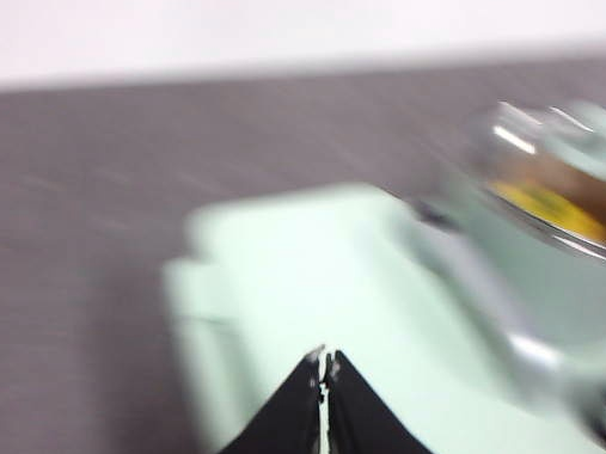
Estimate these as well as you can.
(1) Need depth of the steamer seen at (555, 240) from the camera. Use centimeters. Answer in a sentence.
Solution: The estimated depth of the steamer seen at (555, 240) from the camera is 31.7 cm.
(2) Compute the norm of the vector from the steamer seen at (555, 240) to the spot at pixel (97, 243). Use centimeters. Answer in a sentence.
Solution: In the real scene, the steamer seen at (555, 240) and the spot at pixel (97, 243) are separated by 36.3 cm, point to point.
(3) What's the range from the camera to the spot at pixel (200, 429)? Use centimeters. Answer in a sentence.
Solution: From the viewpoint of this photo, the spot at pixel (200, 429) is 35.5 cm away.
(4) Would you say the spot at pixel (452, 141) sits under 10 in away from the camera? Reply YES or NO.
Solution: NO.
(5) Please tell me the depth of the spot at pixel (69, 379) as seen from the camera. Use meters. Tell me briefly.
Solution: The spot at pixel (69, 379) sits 0.375 m from the camera.
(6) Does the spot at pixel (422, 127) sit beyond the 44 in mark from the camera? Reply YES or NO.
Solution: NO.
